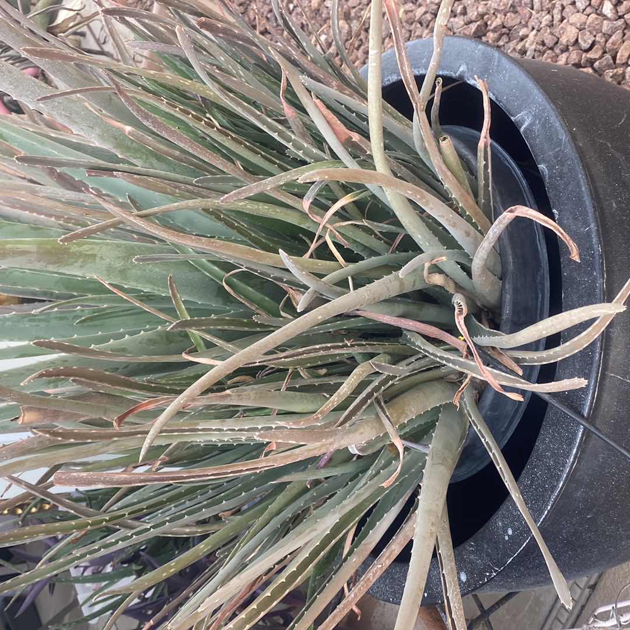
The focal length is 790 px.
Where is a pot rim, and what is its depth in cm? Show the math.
Pixel: (584, 363)
Opposite edges: (481, 587), (526, 72)
Apparent span = sqrt((526 - 481)^2 + (587 - 72)^2) = 517 px
Physical span ≈ 44.6 cm
Distance = focal length * physical span / apparent span = 790 * 44.6 / 517 = 68.2 cm
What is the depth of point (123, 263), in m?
0.62
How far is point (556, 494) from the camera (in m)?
0.65
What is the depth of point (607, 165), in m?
0.68
